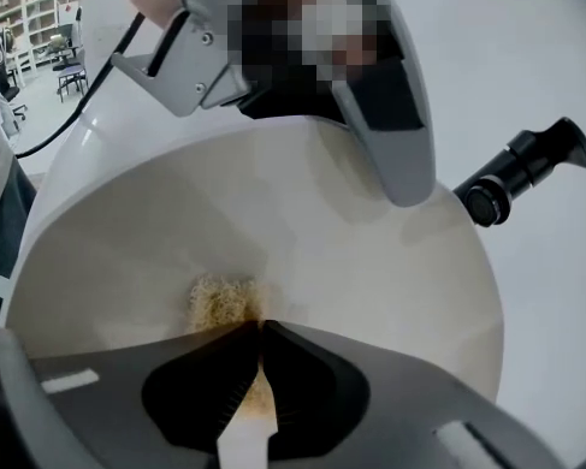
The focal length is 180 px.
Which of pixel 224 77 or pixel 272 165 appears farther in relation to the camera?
pixel 272 165

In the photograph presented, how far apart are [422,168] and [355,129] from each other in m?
0.037

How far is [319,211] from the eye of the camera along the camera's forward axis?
0.119 m

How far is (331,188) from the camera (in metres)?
0.111

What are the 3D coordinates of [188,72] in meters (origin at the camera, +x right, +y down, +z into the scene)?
(-0.043, -0.073, 0.056)

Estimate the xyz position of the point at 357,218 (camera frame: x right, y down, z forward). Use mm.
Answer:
(46, -11, 128)

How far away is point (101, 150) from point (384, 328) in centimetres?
31.0

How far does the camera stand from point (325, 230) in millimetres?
126

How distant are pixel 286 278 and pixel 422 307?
0.420 ft

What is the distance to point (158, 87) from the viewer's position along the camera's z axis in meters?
0.060

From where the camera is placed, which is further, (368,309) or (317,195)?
(368,309)

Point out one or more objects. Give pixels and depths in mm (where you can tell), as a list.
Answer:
- small yellowish scrubber [220, 302]
- cream pan [362, 278]: 142 mm

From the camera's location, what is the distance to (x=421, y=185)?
0.268 ft

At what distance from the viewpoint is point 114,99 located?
0.340ft

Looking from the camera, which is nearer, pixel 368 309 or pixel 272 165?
pixel 272 165

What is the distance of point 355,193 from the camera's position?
116mm

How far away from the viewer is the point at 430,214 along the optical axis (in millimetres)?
125

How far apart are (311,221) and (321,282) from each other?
46 mm
